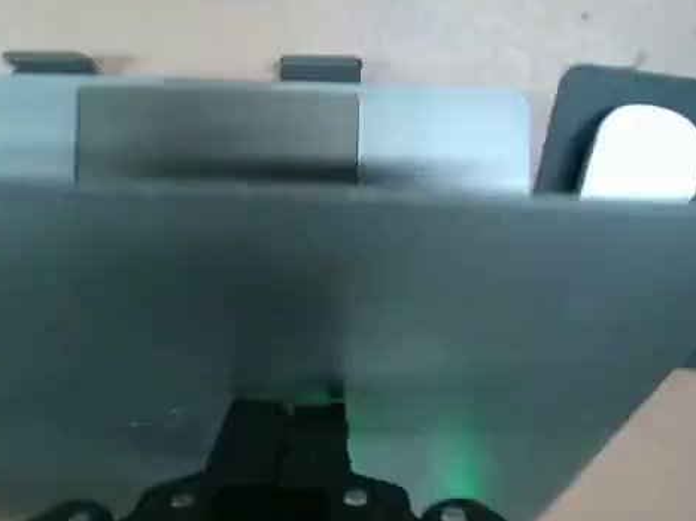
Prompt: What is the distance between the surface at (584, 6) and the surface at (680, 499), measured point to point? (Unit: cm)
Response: approx. 32 cm

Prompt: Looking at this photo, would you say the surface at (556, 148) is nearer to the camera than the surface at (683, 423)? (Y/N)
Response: Y

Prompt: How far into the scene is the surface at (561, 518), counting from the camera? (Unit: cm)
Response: approx. 39 cm

